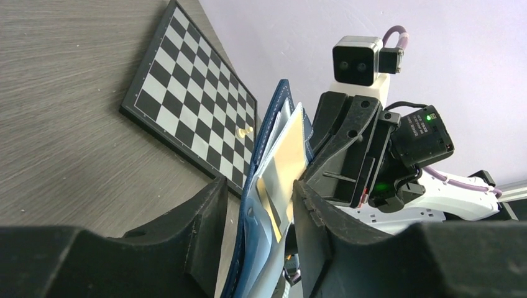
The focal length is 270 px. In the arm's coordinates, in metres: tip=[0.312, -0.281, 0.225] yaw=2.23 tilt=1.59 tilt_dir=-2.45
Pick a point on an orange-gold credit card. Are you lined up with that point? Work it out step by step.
Orange-gold credit card: pixel (287, 162)
Going straight down, the gripper lands at: (55, 258)
Error right in the picture ~ 0.017 m
Error up in the picture ~ 0.020 m
Picture right, in the arm's axes = (cos(yaw), sin(yaw)) = (cos(2.23), sin(2.23)) = (-0.612, 0.790)
Picture up, in the arm's axes = (-sin(yaw), cos(yaw)) = (-0.790, -0.612)
Move = error right * picture right + error up * picture up = 0.017 * (-0.612, 0.790) + 0.020 * (-0.790, -0.612) = (-0.026, 0.001) m
Goal = tip + move = (0.312, -0.281) + (-0.026, 0.001) = (0.286, -0.280) m
Length of the move = sqrt((-0.026)**2 + 0.001**2) = 0.026 m
Lined up (within 0.02 m)? 0.026 >= 0.02, so no
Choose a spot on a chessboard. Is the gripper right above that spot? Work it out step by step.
Chessboard: pixel (186, 94)
Going straight down, the gripper lands at: (55, 258)
Error right in the picture ~ 0.058 m
Error up in the picture ~ 0.289 m
Picture right, in the arm's axes = (cos(yaw), sin(yaw)) = (cos(2.23), sin(2.23)) = (-0.612, 0.790)
Picture up, in the arm's axes = (-sin(yaw), cos(yaw)) = (-0.790, -0.612)
Move = error right * picture right + error up * picture up = 0.058 * (-0.612, 0.790) + 0.289 * (-0.790, -0.612) = (-0.264, -0.131) m
Goal = tip + move = (0.312, -0.281) + (-0.264, -0.131) = (0.048, -0.412) m
Length of the move = sqrt((-0.264)**2 + (-0.131)**2) = 0.295 m
Lined up (within 0.02 m)? 0.295 >= 0.02, so no
